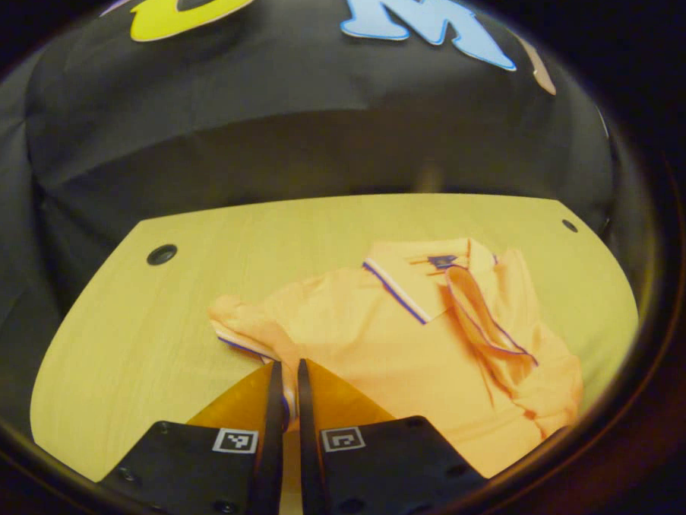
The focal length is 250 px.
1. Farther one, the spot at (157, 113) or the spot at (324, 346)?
spot at (157, 113)
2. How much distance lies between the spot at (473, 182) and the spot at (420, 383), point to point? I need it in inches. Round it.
19
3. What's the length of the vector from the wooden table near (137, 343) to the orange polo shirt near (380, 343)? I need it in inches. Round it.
10
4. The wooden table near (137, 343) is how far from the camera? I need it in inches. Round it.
7
